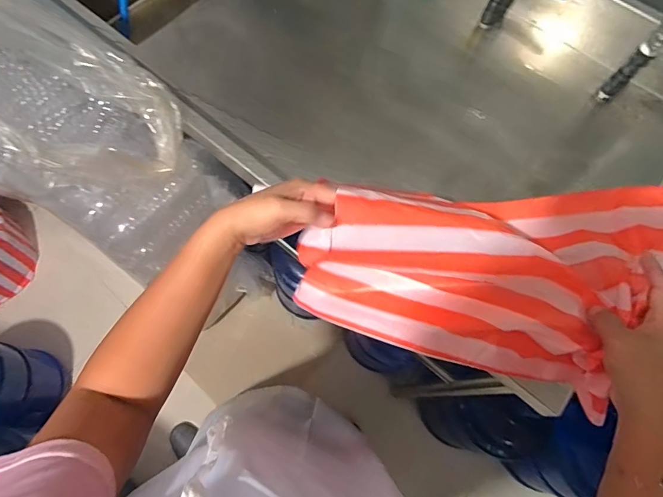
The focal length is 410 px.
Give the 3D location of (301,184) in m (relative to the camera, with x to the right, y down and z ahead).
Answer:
(-0.031, -0.064, 0.410)

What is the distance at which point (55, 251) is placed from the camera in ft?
5.242

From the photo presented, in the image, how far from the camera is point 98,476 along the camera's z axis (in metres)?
0.270

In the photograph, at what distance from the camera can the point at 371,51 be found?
3.167 ft

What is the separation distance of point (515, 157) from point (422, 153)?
0.685 ft

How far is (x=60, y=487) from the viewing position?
0.247 meters

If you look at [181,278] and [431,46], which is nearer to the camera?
[181,278]

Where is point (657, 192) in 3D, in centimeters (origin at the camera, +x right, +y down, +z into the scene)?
(36.2, -6.3, 48.3)

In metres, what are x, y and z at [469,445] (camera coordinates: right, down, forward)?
(0.372, 0.537, 1.142)

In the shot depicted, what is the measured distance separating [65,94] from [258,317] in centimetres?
97.3

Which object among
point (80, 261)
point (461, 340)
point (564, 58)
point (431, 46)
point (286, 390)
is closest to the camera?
point (461, 340)

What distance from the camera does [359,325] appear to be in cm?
49.1

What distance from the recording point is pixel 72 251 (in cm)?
164.4

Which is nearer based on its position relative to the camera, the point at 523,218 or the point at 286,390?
the point at 523,218

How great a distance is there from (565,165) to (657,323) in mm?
543

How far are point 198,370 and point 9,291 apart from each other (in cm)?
73.1

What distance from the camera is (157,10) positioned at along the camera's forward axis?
1218 mm

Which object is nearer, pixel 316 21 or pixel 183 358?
pixel 183 358

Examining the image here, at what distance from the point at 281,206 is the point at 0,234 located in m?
1.388

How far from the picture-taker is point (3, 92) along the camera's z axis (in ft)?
2.592

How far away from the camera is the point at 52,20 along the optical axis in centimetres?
69.5

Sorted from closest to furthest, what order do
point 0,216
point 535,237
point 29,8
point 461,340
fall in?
1. point 461,340
2. point 535,237
3. point 29,8
4. point 0,216

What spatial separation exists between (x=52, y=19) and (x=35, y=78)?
15.7cm
